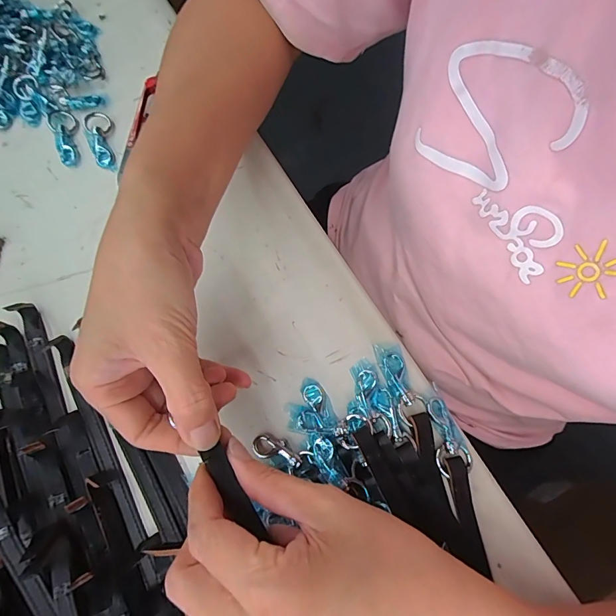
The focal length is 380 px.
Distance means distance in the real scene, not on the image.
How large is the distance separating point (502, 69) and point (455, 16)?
4.0 centimetres

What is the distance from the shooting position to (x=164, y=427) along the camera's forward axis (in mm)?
204

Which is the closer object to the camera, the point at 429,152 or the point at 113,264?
the point at 113,264

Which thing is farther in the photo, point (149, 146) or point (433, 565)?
point (149, 146)

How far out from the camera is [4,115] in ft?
1.117

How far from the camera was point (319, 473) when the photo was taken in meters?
0.242

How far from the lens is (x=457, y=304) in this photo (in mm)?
271

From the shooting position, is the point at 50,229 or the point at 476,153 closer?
the point at 476,153

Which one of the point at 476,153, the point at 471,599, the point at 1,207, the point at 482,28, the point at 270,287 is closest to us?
the point at 471,599

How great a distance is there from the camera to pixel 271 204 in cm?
30.5

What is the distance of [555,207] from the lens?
20.0 centimetres

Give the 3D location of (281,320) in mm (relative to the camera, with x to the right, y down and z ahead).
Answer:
(-19, 9, 282)

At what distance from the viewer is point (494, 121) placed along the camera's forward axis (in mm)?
200

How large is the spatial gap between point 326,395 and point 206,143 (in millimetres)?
182

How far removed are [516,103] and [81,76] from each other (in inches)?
14.16

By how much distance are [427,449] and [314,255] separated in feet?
0.518

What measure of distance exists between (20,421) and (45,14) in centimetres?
37.3

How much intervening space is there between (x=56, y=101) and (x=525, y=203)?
387 millimetres

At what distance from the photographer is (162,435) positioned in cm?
20.2

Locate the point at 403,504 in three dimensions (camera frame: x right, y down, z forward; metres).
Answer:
(0.058, 0.119, 0.230)

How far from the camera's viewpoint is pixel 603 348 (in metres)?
0.199

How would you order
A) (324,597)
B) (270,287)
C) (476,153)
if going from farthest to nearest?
1. (270,287)
2. (476,153)
3. (324,597)

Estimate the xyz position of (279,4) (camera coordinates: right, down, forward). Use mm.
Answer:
(-19, -200, 250)
